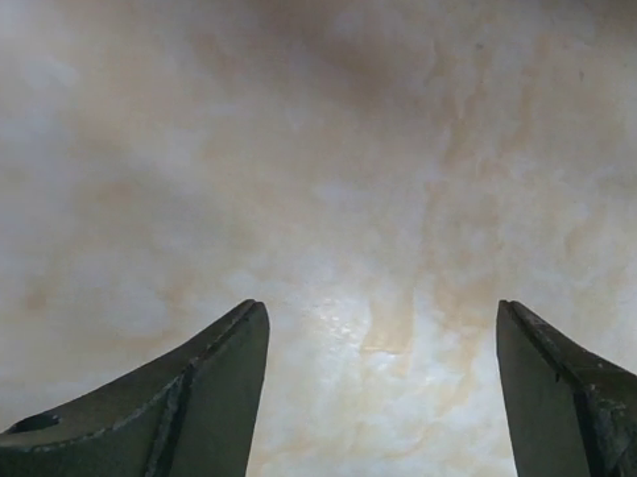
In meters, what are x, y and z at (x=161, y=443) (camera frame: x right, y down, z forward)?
(-0.022, 0.029, 0.082)

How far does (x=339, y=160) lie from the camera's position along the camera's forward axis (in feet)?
0.993

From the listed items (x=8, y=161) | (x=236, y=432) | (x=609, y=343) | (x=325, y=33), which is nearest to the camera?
(x=236, y=432)

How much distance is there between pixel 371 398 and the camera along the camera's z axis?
30.2cm

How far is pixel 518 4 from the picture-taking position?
32.2cm

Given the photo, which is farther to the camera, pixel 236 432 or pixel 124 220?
pixel 124 220

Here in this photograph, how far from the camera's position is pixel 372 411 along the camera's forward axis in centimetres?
30.2

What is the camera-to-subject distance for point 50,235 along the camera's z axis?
0.279 meters

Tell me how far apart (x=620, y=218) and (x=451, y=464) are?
179 mm

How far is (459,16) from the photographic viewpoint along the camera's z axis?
31.6 centimetres

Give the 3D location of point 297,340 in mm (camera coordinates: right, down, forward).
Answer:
(-10, 53, 297)

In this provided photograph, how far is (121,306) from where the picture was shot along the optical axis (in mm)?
283

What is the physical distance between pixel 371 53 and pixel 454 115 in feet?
0.187

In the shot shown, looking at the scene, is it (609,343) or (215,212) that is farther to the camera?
(609,343)

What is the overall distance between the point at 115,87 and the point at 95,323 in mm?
113

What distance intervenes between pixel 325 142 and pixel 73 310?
14.6 cm

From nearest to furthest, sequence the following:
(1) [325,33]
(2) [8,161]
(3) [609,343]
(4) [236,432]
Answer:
(4) [236,432] → (2) [8,161] → (1) [325,33] → (3) [609,343]

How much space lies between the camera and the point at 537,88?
323mm

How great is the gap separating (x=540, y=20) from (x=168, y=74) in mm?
212

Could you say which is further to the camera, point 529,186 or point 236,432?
point 529,186

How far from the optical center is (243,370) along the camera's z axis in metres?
0.126

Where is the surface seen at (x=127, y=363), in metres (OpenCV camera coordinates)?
(-0.090, 0.060, 0.283)

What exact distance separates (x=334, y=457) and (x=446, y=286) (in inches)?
4.29
